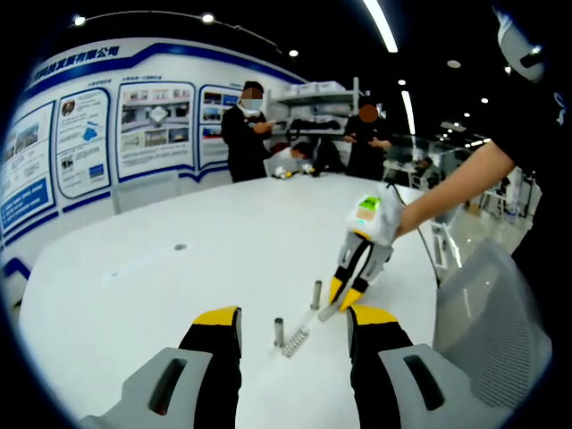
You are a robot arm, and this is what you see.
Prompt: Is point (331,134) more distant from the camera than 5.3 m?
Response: No.

